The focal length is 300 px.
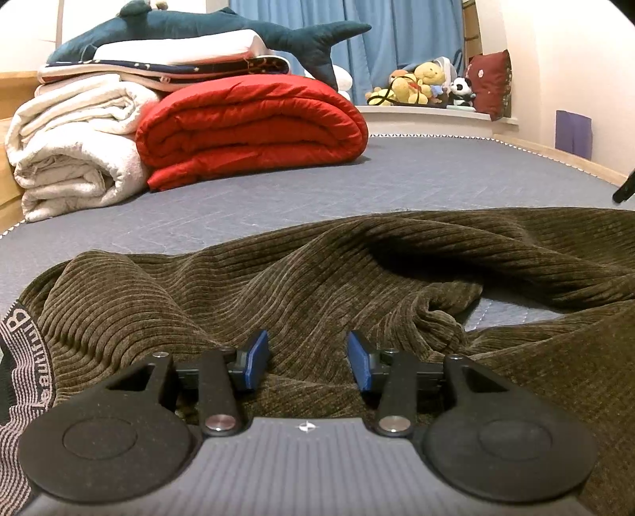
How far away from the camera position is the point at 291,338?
0.546 ft

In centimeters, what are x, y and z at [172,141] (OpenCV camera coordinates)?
(-34.3, -31.3, 63.9)

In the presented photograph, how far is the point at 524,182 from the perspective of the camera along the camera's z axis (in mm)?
512

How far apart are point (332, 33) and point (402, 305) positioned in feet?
2.84

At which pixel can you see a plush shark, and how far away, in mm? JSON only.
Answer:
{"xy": [221, 27], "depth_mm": 674}

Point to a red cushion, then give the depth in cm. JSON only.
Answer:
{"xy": [490, 81], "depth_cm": 106.6}

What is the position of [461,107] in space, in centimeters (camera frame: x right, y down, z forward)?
(79.5, -82.5, 123.3)

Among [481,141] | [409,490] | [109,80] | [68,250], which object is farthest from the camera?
[481,141]

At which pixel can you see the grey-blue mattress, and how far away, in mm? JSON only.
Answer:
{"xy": [436, 178], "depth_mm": 539}

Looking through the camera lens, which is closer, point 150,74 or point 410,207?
point 410,207

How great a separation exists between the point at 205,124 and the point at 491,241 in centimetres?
66.1

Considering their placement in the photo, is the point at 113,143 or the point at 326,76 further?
the point at 326,76

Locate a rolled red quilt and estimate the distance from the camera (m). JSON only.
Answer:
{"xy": [254, 131], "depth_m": 0.654}

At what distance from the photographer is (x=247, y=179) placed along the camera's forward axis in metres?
0.66

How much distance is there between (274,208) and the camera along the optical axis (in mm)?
439

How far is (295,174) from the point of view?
664 mm

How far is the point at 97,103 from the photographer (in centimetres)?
59.0

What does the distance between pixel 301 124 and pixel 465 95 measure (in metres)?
1.18

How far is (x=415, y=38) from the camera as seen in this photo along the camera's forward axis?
1503 mm

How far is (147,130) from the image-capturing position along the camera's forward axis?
0.60 meters

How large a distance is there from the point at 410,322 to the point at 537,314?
118 millimetres
